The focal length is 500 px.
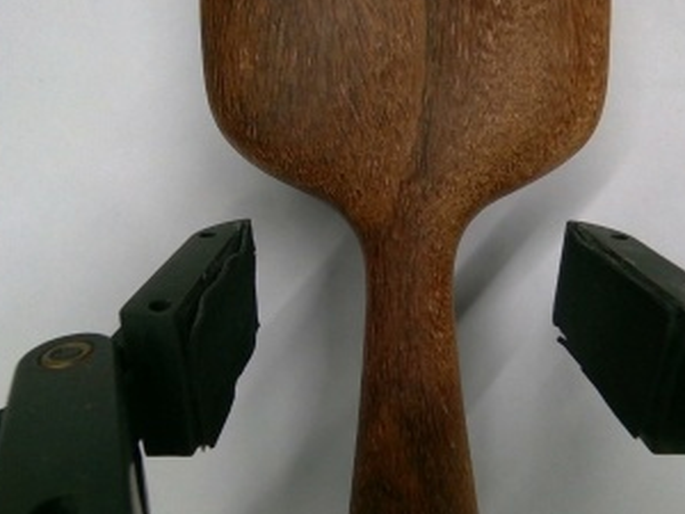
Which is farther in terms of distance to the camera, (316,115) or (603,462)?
(603,462)

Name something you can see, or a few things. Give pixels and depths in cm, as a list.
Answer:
- handle [412, 359]: 9.3 cm

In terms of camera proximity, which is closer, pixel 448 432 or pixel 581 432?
pixel 448 432

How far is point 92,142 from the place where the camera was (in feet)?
0.44

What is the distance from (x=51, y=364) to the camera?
0.07 metres

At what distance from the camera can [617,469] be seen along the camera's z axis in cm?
11.4

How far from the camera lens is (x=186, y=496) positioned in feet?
0.39

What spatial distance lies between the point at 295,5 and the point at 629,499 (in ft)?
0.43

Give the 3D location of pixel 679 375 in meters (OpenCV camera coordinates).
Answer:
(0.048, 0.017, 0.066)

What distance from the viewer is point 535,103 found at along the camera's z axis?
0.09 meters

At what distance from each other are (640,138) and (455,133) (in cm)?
6.9

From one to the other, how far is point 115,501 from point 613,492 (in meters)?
0.11

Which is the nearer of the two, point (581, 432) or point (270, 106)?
point (270, 106)

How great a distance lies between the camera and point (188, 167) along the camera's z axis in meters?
0.13

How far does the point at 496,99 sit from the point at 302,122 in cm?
3.6

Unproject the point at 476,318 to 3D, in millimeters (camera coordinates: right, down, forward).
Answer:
(33, 15, 121)

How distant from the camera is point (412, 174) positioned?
91 millimetres

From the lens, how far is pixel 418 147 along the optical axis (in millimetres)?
91
